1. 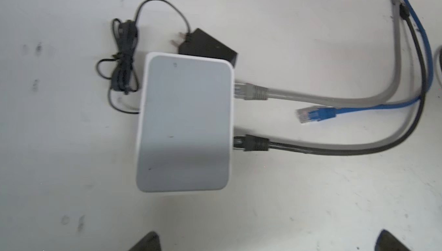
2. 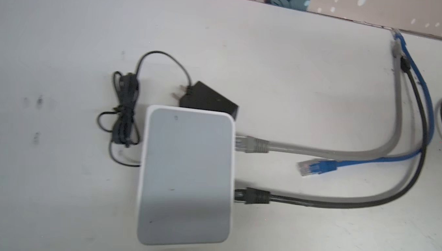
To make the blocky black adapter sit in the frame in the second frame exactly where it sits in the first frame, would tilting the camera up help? no
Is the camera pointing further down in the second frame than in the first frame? no
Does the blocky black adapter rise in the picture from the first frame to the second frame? no
